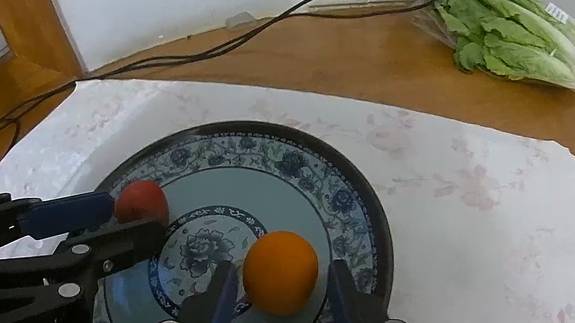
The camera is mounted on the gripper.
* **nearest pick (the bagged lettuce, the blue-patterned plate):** The blue-patterned plate
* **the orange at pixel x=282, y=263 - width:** 1.1 in
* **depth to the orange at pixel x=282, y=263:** 4.6 in
